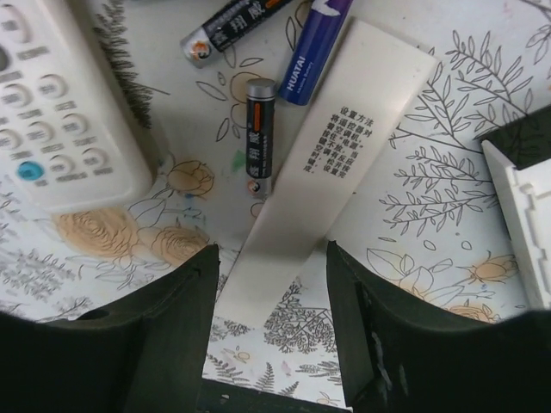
- the remote at 75,152 left/right of gripper: left
